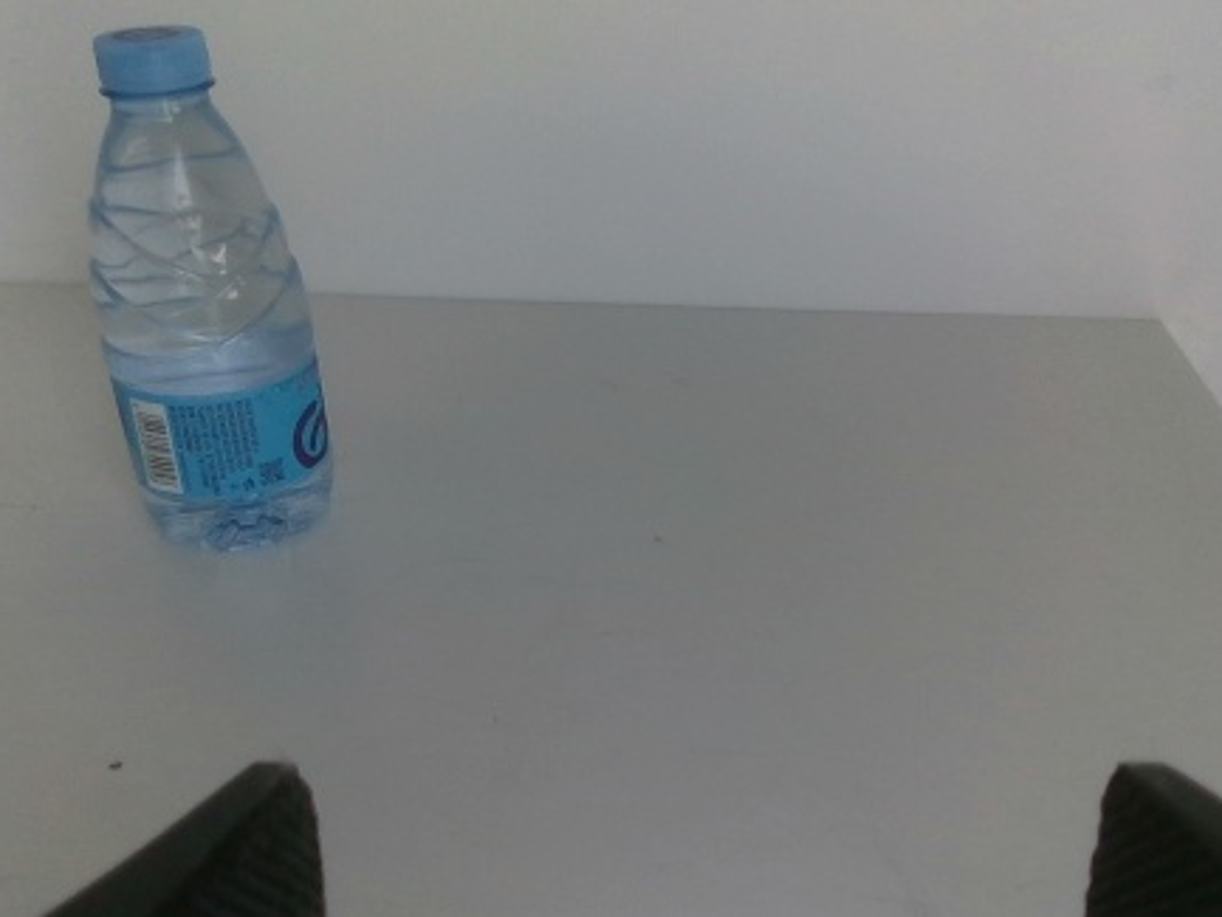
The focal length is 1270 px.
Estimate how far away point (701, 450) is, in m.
0.504
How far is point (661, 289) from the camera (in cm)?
63.3
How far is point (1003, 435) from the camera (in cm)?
51.6
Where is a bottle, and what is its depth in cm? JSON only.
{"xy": [196, 269], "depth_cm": 38.9}
